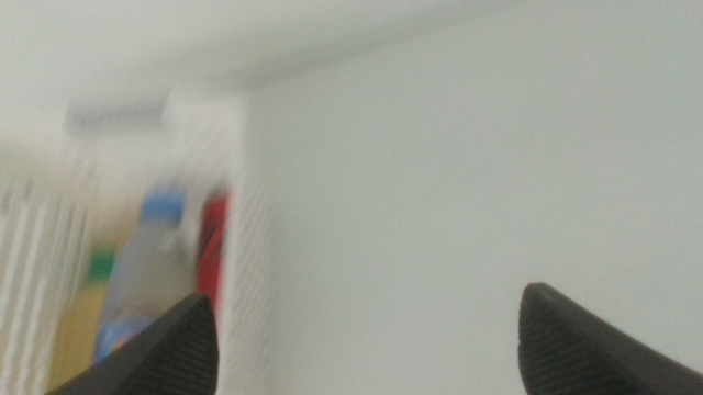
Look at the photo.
Q1. How far must the end effector move forward until its tips are level with the yellow tea bottle at x=75, y=323? Tell me briefly.
A1. The yellow tea bottle at x=75, y=323: 23.6 cm.

Q2. If you want to line up with the red can at x=214, y=247, is it a left or a right move? Tell me briefly.
A2. Left.

Q3. The gripper should point straight at the yellow tea bottle at x=75, y=323. How far must it move in each in-plane direction? Tell me briefly.
A3. You'd go 22.5 cm left and 16.9 cm down.

Q4. Still short of the red can at x=214, y=247 after the jaws advance 50 cm straight ahead? True or false?
A4. false

